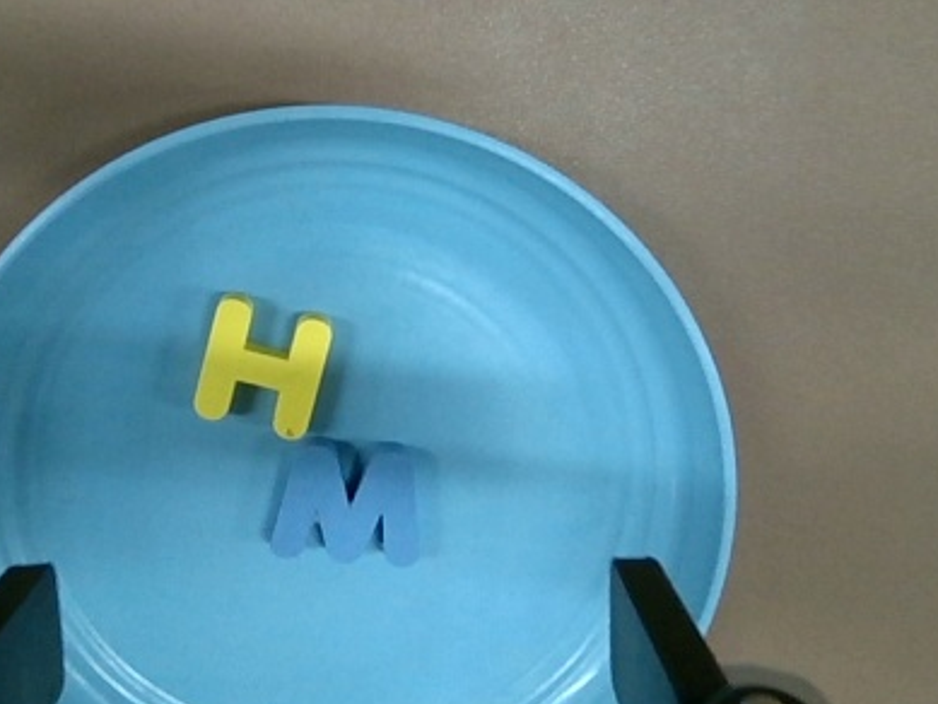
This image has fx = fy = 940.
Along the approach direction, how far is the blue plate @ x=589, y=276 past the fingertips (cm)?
7.0 cm.

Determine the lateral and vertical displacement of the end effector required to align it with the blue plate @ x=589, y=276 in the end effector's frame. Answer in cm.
Move 5.8 cm right and 4.1 cm up.

